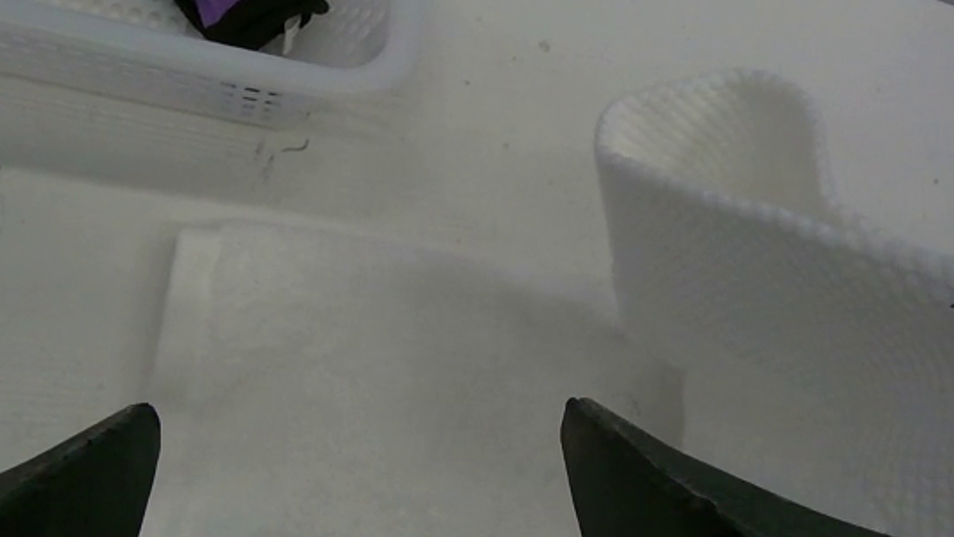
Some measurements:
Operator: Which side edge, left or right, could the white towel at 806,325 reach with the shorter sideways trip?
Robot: Right.
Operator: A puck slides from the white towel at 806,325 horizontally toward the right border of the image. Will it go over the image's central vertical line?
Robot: No.
